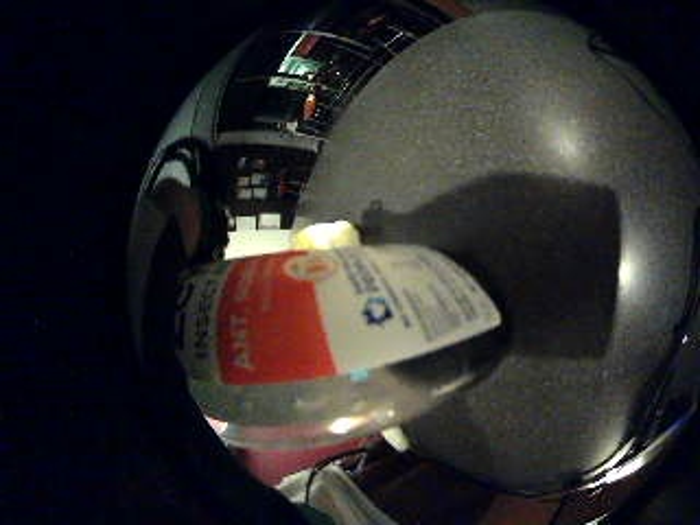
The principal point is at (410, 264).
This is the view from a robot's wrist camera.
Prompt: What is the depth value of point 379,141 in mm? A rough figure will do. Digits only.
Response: 175

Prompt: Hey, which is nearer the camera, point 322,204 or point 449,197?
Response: point 449,197

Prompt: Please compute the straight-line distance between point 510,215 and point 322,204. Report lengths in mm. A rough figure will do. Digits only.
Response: 305

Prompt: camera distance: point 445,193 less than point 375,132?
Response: yes

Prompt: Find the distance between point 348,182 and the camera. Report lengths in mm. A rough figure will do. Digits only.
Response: 222

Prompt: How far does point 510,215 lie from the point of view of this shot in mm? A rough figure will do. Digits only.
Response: 98

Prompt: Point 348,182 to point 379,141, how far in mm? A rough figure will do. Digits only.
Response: 75

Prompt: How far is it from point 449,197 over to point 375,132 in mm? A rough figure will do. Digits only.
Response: 146

